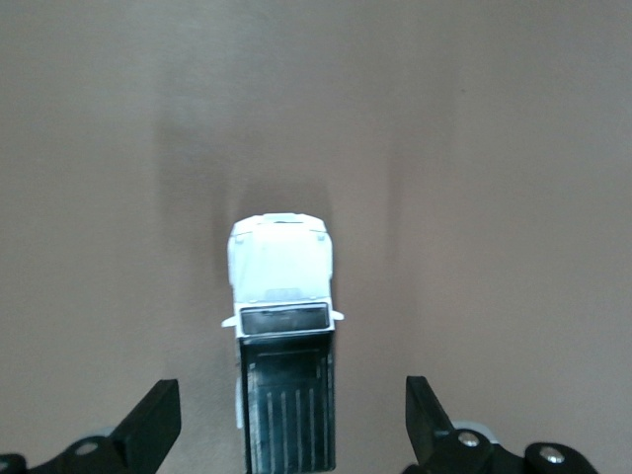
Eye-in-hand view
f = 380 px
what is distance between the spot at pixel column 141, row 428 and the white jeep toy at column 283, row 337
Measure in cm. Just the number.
6.9

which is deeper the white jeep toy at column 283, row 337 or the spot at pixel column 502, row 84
spot at pixel column 502, row 84

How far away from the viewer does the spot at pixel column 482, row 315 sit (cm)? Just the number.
24.1

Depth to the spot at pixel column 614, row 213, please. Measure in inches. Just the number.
9.7

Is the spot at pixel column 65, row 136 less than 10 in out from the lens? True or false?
true

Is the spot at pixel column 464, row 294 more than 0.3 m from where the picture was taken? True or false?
false

